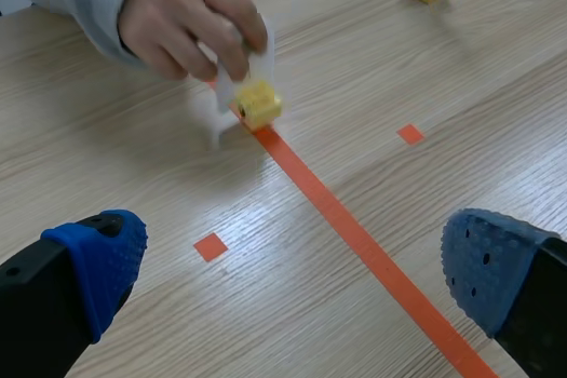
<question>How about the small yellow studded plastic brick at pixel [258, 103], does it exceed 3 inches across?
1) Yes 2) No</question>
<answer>2)</answer>
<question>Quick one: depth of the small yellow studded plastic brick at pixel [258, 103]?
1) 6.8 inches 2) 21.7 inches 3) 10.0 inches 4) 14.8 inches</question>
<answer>4)</answer>
